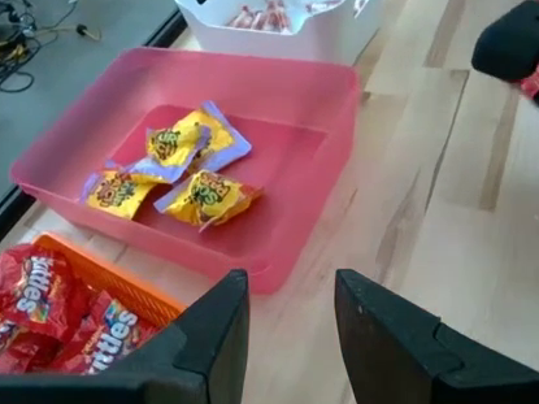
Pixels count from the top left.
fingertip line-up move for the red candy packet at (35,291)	Left by 15.0cm, down by 8.3cm.
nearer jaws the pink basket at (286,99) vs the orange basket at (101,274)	The orange basket.
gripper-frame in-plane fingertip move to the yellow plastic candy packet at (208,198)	Left by 4.6cm, down by 4.5cm.
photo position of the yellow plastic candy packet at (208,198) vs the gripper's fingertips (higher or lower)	Higher.
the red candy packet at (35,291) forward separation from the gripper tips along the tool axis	13.6cm.
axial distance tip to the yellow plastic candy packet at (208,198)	21.2cm.
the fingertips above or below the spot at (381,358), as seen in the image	Above.
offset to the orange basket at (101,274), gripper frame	Left by 11.6cm, down by 8.4cm, forward by 16.1cm.
